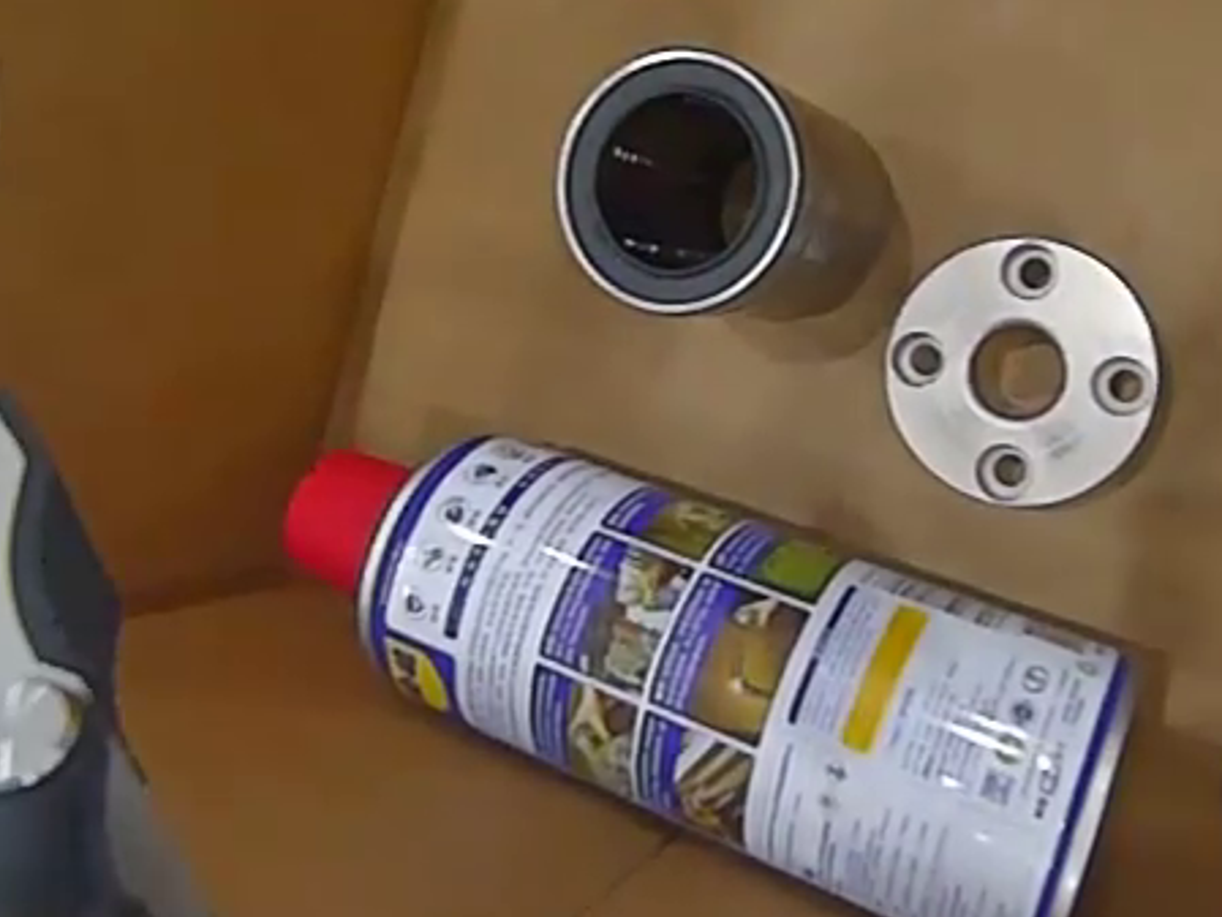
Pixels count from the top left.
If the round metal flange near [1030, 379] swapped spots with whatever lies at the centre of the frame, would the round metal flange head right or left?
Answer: Left.
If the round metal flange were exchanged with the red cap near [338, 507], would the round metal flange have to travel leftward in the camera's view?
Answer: Yes.
